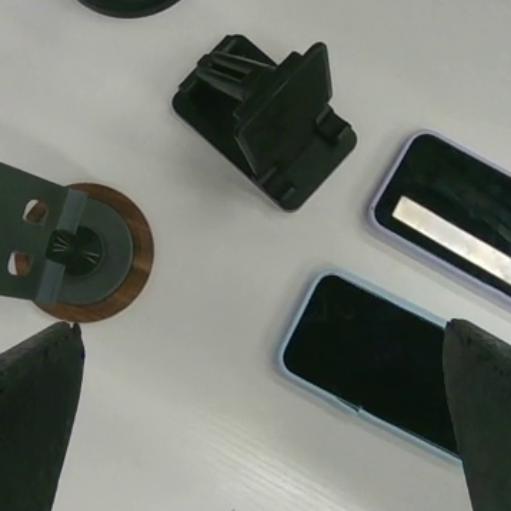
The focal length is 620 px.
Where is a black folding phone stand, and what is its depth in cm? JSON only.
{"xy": [251, 102], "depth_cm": 32.6}
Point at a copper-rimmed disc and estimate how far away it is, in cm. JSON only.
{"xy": [104, 309], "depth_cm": 40.7}
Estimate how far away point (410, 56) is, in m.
0.420
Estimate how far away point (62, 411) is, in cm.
13.2
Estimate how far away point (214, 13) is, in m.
0.430
